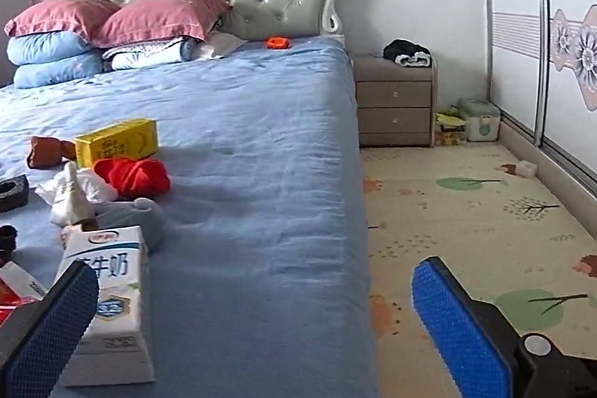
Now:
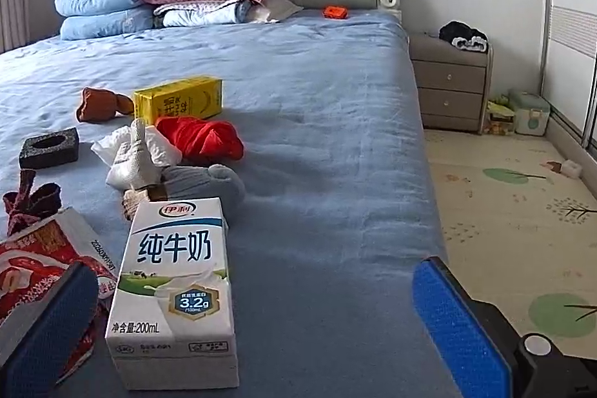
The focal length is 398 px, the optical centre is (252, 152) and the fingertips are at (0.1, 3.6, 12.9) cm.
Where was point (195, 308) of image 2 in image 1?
[110, 312]
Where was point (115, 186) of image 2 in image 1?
[57, 223]
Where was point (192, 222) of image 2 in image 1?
[114, 247]
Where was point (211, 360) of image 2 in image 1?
[123, 355]
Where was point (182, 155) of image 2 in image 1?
[117, 192]
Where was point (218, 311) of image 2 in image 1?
[129, 314]
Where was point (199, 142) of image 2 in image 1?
[131, 180]
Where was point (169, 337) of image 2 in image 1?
[88, 336]
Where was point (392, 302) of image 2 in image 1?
[297, 306]
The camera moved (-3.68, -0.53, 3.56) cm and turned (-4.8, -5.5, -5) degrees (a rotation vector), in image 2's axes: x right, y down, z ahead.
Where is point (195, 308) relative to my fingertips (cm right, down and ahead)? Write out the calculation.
In image 1: (110, 312)
Lens distortion: too large to triangulate
Depth by eye ≈ 15.3 cm
Right of the camera ≈ -2.3 cm
Down from the camera ≈ 6.4 cm
From the fingertips = (right, down, depth) − fingertips = (-2.3, 6.4, 15.3) − (0.1, 3.6, 12.9) = (-2.4, 2.8, 2.4) cm
Between the fingers? no
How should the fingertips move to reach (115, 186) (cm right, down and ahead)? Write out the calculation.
In image 1: (57, 223)
Lens distortion: too large to triangulate
Depth by eye ≈ 31.1 cm
Right of the camera ≈ -11.2 cm
Down from the camera ≈ 2.7 cm
From the fingertips = (right, down, depth) − fingertips = (-11.2, 2.7, 31.1) − (0.1, 3.6, 12.9) = (-11.3, -0.9, 18.2) cm
Between the fingers? no
